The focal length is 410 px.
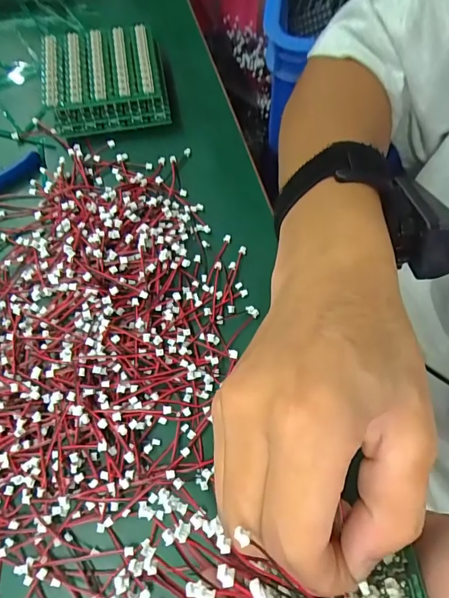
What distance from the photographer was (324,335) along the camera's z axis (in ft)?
0.46

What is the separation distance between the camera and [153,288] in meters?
0.27

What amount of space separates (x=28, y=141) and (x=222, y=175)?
0.16 m

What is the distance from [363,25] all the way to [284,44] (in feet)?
0.65

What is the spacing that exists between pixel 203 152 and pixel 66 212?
0.12 meters

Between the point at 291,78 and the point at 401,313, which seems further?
the point at 291,78

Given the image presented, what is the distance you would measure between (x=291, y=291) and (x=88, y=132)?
0.772 ft

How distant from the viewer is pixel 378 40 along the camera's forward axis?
25.4 cm

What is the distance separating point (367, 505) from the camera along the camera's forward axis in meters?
0.14

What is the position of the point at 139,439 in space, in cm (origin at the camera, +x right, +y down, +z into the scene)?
(-4.9, 8.2, 24.1)

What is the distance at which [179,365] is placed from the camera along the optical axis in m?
0.25

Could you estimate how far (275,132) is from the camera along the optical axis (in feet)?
1.86

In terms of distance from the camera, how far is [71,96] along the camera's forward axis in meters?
0.31

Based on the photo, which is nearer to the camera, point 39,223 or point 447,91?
point 447,91

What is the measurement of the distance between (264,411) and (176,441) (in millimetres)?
128

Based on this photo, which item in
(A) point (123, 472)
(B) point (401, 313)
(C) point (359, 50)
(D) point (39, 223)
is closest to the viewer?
(B) point (401, 313)

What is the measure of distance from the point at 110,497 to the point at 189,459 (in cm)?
4.7

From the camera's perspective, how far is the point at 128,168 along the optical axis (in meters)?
0.32

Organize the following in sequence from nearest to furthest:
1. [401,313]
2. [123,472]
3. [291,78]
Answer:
1. [401,313]
2. [123,472]
3. [291,78]

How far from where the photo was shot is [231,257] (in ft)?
0.94

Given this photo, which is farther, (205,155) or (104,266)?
(205,155)

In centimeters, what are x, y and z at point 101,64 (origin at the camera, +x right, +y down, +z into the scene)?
(-9.4, -17.9, 31.6)

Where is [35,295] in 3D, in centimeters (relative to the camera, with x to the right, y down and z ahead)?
(-11.9, -0.2, 26.1)
